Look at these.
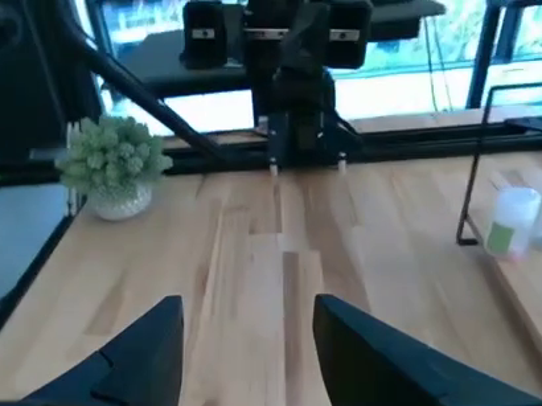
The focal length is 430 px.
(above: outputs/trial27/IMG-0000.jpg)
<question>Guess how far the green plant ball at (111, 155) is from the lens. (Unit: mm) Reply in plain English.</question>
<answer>Around 560 mm.</answer>
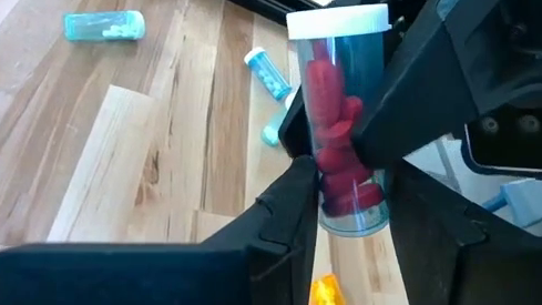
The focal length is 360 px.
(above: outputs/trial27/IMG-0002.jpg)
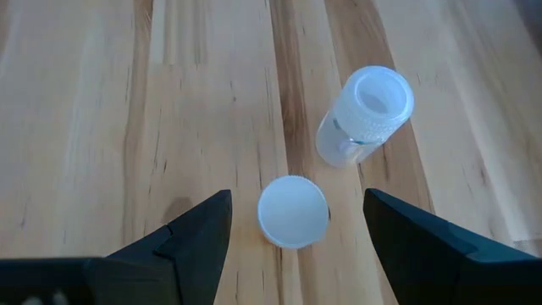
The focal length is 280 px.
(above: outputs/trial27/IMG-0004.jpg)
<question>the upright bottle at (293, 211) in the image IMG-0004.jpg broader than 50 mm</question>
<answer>No</answer>
